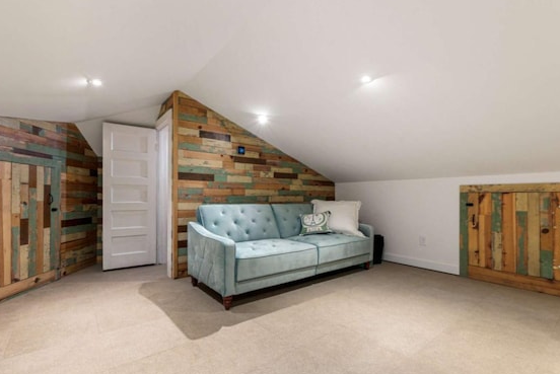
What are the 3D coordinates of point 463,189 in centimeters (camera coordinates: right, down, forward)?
(229, 3, 356)

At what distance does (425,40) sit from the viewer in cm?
189

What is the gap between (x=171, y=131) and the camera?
3368mm

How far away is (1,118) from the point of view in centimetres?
250

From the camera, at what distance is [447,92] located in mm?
2271

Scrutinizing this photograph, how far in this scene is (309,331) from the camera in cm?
206

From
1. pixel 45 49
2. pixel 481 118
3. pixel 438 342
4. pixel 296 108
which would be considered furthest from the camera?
pixel 296 108

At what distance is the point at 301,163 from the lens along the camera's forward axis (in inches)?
181

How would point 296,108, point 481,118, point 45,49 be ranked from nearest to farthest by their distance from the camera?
point 45,49
point 481,118
point 296,108

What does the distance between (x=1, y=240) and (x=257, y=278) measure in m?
2.36

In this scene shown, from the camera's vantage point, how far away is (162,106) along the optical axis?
12.3 feet

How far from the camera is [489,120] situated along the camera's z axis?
245 centimetres

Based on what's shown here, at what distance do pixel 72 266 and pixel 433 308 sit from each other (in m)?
4.11

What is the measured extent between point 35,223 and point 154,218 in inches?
53.0

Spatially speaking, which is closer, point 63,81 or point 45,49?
point 45,49

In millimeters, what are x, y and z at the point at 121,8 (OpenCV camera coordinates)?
(-876, -981, 1518)

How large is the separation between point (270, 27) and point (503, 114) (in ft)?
6.58

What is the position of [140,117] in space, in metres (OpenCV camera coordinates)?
(-1.95, -0.97, 3.83)

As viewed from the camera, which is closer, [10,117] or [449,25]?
[449,25]

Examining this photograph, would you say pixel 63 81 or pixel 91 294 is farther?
pixel 91 294

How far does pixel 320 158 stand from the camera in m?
4.23

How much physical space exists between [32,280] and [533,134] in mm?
4974

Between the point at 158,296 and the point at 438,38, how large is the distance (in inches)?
124
